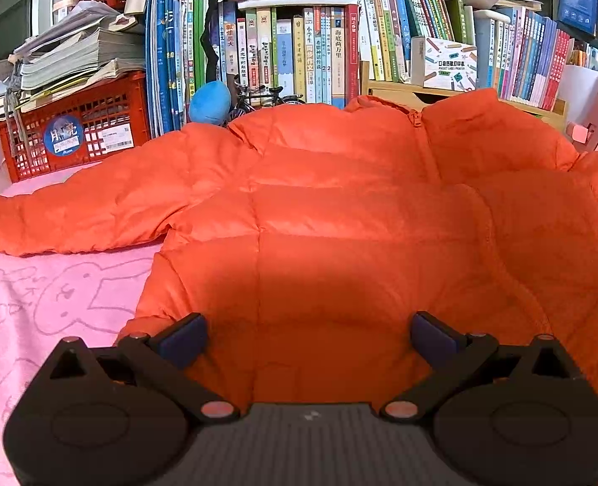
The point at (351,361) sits 12 centimeters from the camera.
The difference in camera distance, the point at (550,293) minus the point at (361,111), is -19 centimeters.
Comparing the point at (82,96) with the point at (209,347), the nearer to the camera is the point at (209,347).
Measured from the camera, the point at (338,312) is 14 centimeters away.
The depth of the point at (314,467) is 4 centimeters.
